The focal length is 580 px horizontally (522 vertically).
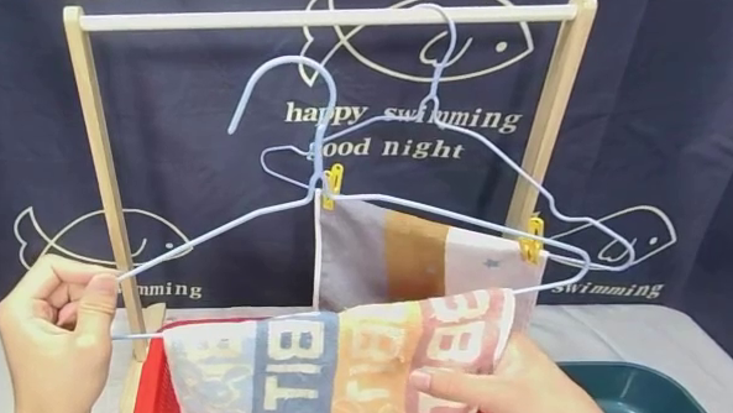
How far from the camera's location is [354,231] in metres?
0.678

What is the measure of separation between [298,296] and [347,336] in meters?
0.412

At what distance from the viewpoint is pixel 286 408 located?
43.9 cm

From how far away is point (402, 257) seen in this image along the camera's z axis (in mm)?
649

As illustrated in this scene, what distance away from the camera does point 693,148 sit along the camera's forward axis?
0.759 metres

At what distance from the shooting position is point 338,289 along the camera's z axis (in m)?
0.709

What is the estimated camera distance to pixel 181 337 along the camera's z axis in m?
0.395

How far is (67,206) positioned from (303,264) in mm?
319

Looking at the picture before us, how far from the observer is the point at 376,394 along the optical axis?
17.68 inches

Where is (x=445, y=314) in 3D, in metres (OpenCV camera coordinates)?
(0.056, 0.087, 0.432)

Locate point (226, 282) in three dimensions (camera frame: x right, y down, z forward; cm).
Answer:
(-19.2, 11.7, 78.1)

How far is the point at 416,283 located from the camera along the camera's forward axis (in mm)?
659

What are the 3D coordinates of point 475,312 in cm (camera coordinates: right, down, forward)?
(7.8, 8.6, 43.9)

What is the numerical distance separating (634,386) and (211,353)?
0.485 m

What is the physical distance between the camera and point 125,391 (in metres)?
0.632

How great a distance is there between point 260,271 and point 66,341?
1.491 ft
